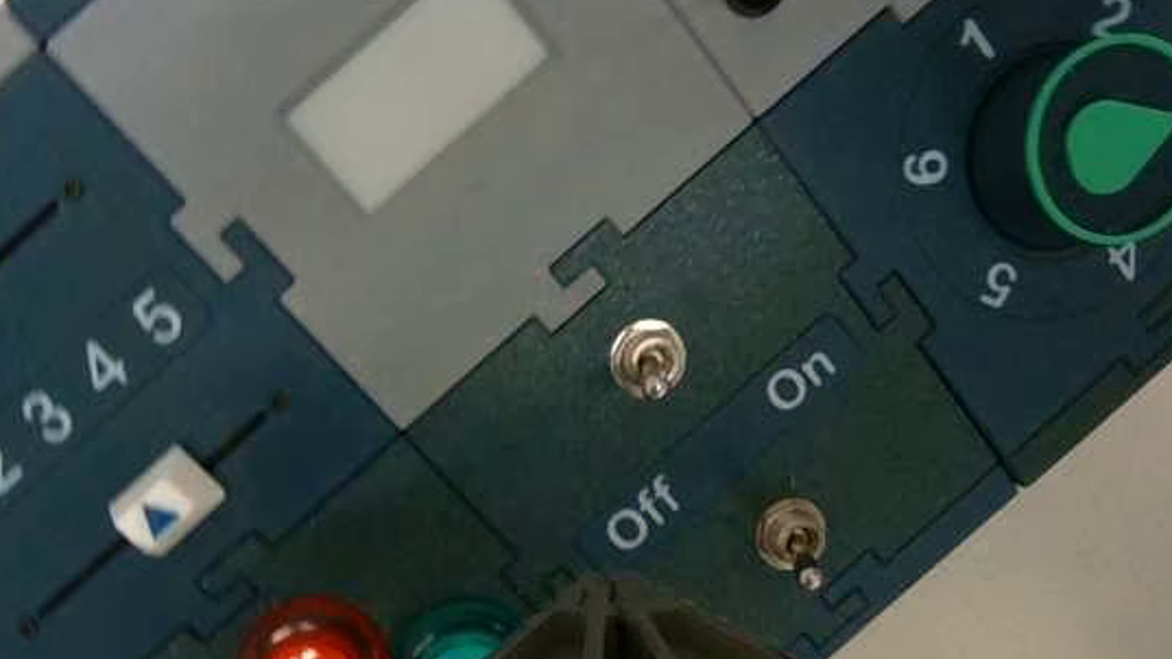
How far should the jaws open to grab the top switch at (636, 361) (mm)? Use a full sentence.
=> The breadth of the top switch at (636, 361) is about 16 mm.
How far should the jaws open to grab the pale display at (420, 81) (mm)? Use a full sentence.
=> The breadth of the pale display at (420, 81) is about 26 mm.
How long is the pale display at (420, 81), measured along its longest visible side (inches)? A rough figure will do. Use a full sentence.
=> End to end, the pale display at (420, 81) spans about 2 in.
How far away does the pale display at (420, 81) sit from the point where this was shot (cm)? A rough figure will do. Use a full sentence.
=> Relative to the camera, the pale display at (420, 81) sits at a depth of 19 cm.
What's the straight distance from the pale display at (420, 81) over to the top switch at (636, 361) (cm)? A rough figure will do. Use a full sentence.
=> Measured point to point, the pale display at (420, 81) and the top switch at (636, 361) are 7 cm apart.
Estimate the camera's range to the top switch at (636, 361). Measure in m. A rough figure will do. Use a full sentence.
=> The camera is separated from the top switch at (636, 361) by 0.20 m.
